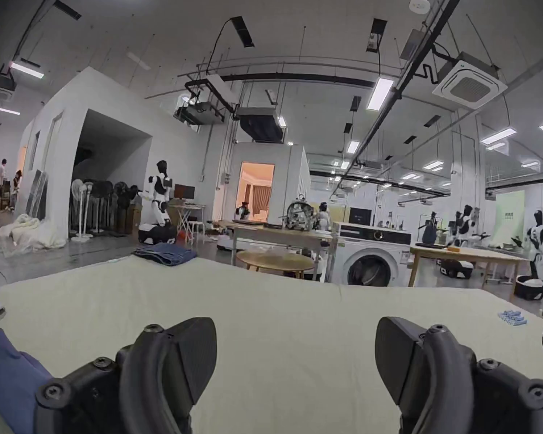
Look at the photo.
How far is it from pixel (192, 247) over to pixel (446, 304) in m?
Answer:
My estimate is 4.1 metres.
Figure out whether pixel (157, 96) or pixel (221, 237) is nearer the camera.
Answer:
Pixel (221, 237), by the look of it.
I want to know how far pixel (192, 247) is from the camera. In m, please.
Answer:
About 4.0 metres from the camera.
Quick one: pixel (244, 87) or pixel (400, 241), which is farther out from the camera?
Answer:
Pixel (244, 87), it's more distant.
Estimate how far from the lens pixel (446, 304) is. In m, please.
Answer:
Close to 0.6 metres.
